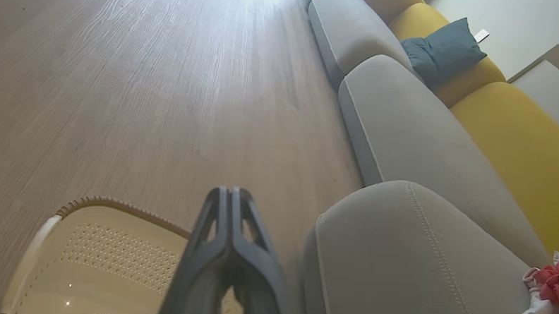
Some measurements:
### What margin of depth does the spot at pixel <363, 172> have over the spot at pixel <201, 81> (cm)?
34.3

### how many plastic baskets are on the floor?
just one

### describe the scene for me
The camera looks down at a wood-look floor next to a long grey sofa with yellow back cushions and a dark pillow on it. A cream plastic basket sits on the floor at the lower left, and the grey gripper is in front of it. Some red and white fabric is at the right edge.

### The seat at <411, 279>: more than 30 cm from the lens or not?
Yes

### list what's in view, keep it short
sofa, yellow cushions, dark pillow, plastic basket, red and white fabric, wood-look floor, gripper

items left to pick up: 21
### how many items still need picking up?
There are 21 items left to pick up.

